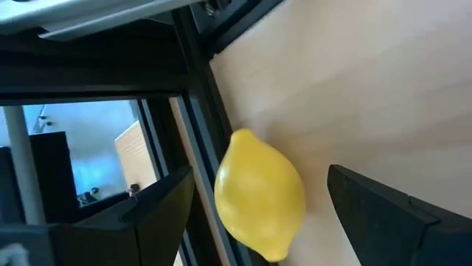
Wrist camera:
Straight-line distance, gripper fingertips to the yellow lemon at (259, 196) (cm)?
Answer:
Around 1.0 cm, I'd say.
